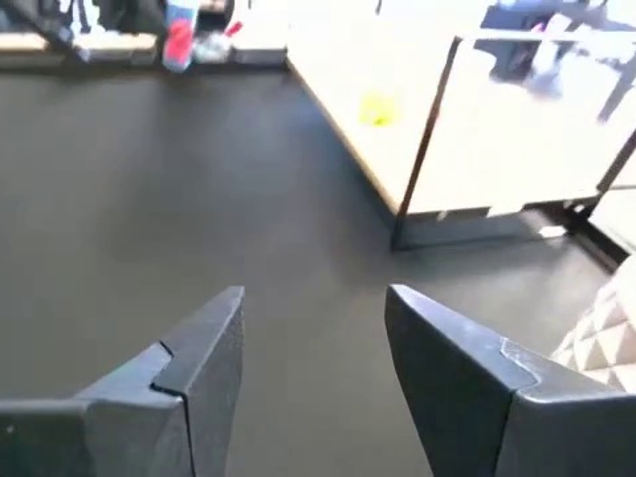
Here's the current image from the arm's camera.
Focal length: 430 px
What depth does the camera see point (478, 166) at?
About 418mm
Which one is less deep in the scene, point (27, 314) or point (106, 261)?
Point (27, 314)
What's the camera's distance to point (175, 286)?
About 317mm
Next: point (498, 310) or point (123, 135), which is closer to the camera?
Point (498, 310)
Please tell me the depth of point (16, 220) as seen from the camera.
About 353mm
